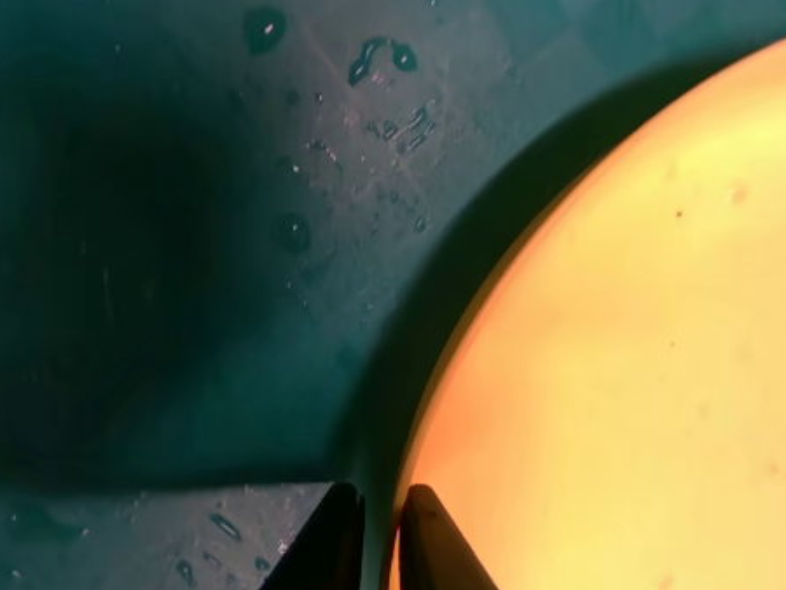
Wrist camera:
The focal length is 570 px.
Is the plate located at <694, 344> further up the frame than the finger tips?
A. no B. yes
B.
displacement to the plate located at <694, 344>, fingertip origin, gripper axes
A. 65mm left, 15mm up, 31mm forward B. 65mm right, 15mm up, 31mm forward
B.
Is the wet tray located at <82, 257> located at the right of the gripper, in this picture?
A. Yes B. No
B.
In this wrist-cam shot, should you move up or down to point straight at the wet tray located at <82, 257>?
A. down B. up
B.
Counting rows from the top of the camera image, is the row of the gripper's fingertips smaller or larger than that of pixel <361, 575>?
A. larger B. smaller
B.
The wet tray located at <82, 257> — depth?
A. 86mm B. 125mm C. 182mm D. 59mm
A.
